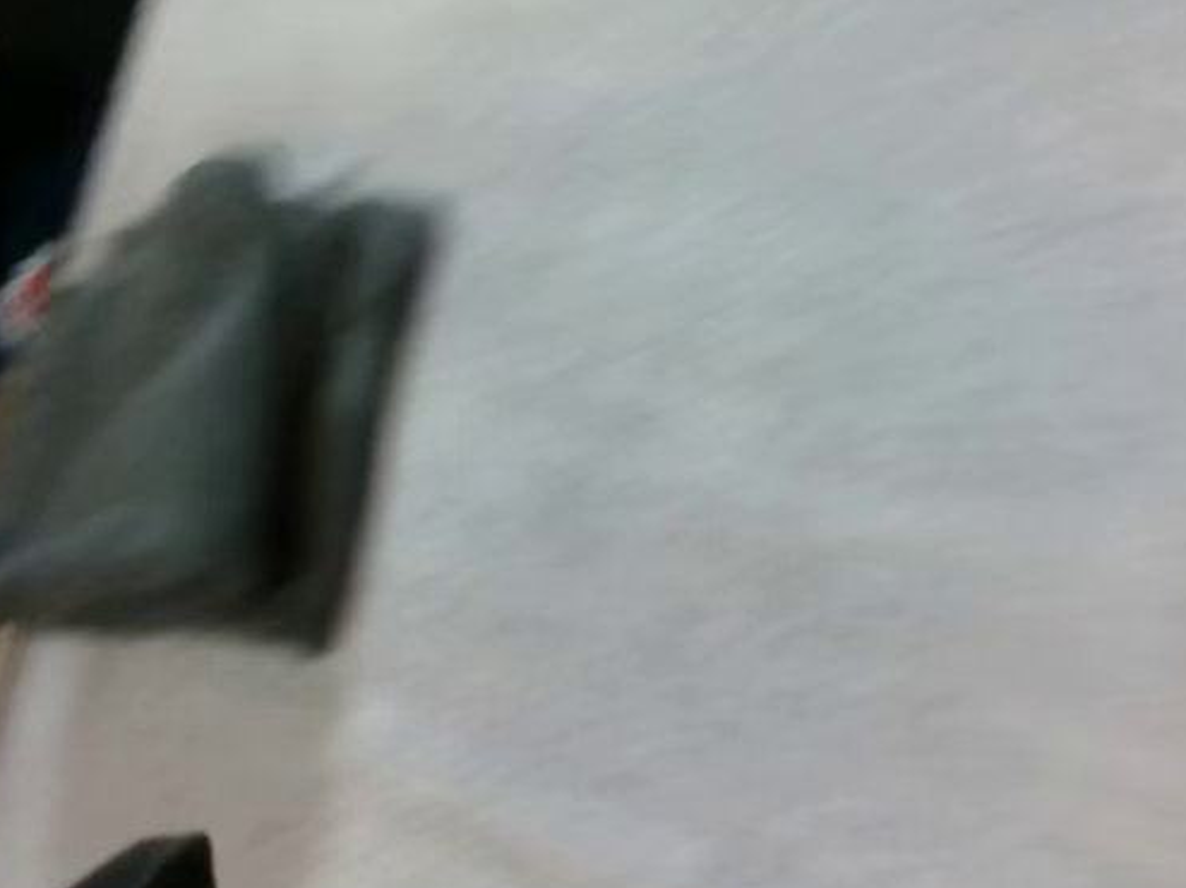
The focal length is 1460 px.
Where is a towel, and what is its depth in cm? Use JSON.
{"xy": [164, 459], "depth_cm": 46.6}
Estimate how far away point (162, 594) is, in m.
0.450
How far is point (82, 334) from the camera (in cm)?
54.1
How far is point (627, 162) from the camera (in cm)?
44.8
